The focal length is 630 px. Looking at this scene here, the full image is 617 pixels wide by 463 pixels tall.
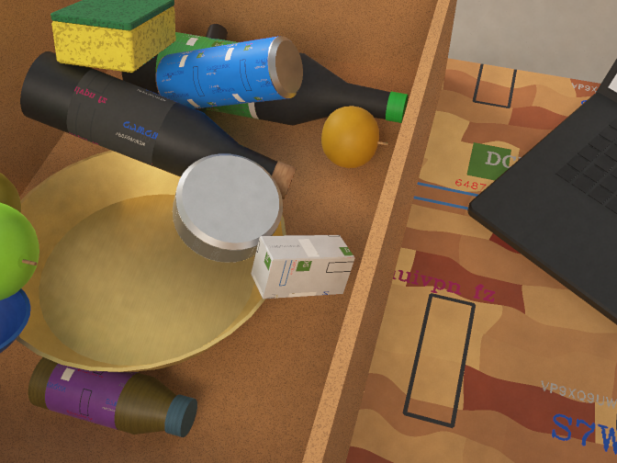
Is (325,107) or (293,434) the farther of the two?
(325,107)

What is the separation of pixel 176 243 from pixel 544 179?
364mm

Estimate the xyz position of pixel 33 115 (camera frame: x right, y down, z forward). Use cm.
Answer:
(-23.1, -9.7, 53.6)

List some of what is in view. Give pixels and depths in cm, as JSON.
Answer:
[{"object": "box", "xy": [301, 265], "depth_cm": 47.1}, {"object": "can", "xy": [231, 73], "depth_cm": 54.6}, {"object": "pan", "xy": [125, 270], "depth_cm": 55.8}]

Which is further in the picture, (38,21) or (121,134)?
(38,21)

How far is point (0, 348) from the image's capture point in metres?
0.42

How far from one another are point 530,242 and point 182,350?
1.076 feet

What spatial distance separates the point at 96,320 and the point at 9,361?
3.81 inches

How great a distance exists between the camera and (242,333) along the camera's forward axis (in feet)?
1.82

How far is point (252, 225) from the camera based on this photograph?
49.2cm

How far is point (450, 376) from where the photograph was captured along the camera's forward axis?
1.720ft

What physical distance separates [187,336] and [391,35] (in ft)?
1.31

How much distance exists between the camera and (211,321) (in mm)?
525

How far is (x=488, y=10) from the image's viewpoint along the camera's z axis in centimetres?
204.8

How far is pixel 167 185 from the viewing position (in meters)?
0.61

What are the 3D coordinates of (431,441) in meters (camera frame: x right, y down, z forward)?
(0.098, 0.166, 0.495)

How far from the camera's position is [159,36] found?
562 millimetres
